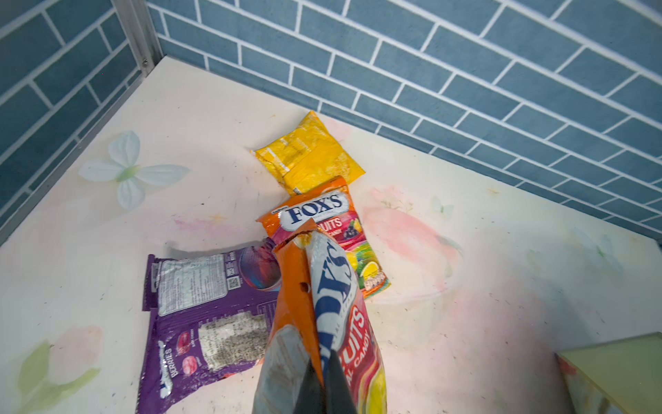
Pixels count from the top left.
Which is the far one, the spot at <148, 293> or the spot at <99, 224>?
the spot at <99, 224>
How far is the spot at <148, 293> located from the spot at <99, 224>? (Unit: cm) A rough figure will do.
~12 centimetres
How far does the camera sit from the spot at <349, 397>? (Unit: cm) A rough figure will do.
~6 centimetres
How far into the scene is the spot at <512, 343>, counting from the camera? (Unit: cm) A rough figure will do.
~34 centimetres
